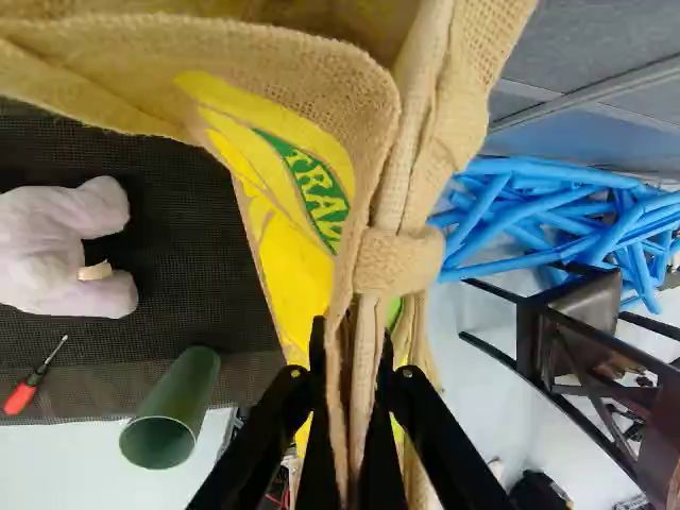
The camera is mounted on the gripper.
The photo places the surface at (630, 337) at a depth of one hundred seventy centimetres.
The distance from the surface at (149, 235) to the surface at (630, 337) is two hundred sixty-seven centimetres.
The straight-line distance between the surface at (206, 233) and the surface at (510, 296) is one hundred eight centimetres.
